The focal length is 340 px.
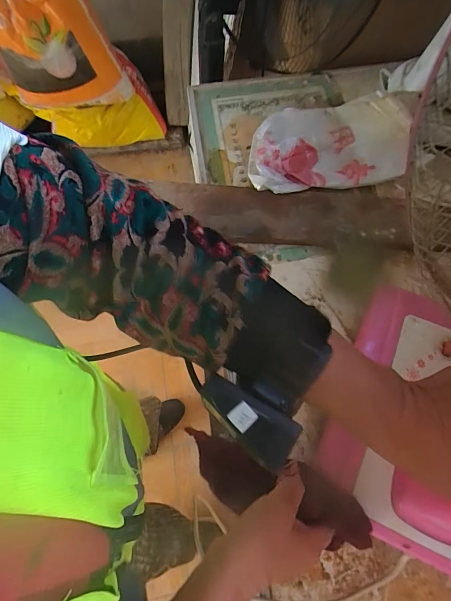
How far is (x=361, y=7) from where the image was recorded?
0.573 m

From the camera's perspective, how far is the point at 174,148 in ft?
5.155

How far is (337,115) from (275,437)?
0.563m

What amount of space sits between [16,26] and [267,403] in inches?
53.28

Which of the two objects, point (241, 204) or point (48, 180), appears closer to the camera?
point (48, 180)

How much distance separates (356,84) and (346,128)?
173 mm

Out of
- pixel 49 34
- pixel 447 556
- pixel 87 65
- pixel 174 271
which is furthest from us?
pixel 87 65

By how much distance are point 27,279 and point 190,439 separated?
1.092m

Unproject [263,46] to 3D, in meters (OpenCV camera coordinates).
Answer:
(0.077, -0.514, 0.689)

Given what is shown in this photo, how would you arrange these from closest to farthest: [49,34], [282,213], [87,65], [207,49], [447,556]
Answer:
[447,556] → [282,213] → [207,49] → [49,34] → [87,65]

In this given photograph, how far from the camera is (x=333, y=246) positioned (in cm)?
51.4

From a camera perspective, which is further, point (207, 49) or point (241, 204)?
point (207, 49)

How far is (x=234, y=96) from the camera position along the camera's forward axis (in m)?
0.624

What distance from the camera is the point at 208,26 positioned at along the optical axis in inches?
24.06

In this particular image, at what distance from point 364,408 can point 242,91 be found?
2.021 ft

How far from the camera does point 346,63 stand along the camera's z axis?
64.3 centimetres

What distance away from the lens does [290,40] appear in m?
0.720

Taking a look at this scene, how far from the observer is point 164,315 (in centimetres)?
21.6

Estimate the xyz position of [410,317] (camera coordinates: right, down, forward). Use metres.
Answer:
(0.235, 0.022, 0.434)

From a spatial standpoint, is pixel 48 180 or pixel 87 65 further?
pixel 87 65

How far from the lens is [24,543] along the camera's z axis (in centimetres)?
14.3

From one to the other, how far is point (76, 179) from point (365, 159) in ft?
1.658

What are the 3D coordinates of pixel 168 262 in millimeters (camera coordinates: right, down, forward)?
(-34, -23, 204)
